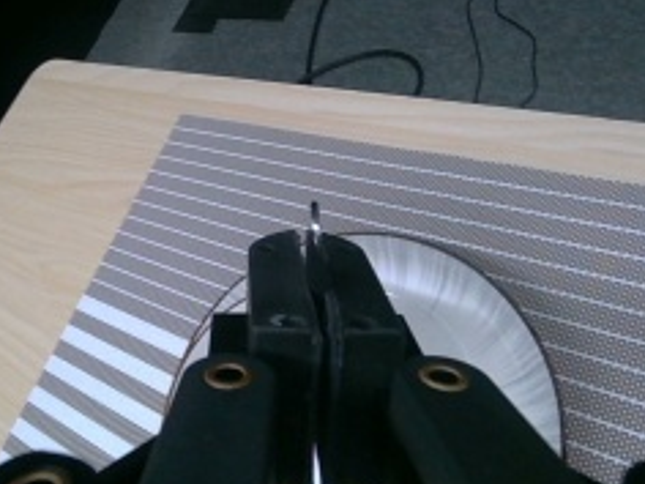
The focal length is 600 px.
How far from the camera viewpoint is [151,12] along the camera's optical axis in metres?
1.682

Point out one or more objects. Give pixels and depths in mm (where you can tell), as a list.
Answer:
- thin handle [315, 233]
- saucer [465, 304]: 289 mm

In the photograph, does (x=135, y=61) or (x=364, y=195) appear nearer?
(x=364, y=195)

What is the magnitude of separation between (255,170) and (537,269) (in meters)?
0.180

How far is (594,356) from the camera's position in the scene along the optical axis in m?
0.278

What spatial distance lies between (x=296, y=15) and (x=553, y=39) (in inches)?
23.34

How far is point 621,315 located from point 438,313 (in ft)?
0.253

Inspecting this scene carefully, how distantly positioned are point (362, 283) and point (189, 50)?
1585 mm

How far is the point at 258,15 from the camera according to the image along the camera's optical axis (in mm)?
1510

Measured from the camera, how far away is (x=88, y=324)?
384 mm

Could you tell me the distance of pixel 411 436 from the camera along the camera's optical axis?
67 millimetres

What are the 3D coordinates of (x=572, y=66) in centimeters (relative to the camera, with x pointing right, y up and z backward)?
(45.0, 32.0, -114.9)

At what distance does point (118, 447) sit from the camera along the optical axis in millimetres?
337

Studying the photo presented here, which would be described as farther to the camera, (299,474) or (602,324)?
(602,324)

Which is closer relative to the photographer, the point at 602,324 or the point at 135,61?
the point at 602,324

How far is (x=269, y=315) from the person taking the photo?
0.265 feet

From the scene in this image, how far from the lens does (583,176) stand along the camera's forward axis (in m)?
0.315

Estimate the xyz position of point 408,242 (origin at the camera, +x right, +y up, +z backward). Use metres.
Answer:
(0.040, 0.000, -0.295)
